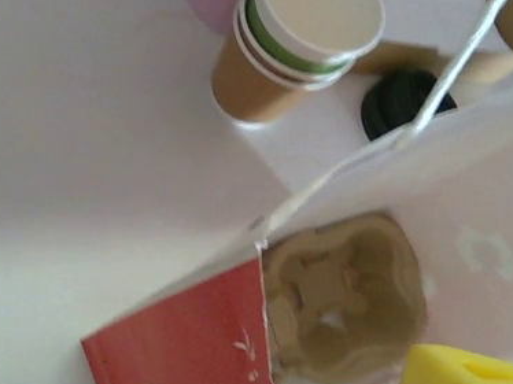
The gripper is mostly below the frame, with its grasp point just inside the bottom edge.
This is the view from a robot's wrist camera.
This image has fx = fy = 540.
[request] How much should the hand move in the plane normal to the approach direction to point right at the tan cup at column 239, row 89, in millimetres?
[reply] Right by 41 millimetres, down by 44 millimetres
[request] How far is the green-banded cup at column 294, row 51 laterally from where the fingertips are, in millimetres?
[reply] Right by 68 millimetres
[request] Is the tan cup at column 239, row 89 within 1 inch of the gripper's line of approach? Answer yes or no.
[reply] No
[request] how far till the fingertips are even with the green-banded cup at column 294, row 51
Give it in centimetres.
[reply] About 26.0 centimetres
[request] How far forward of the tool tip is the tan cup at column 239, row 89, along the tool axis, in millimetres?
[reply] About 313 millimetres
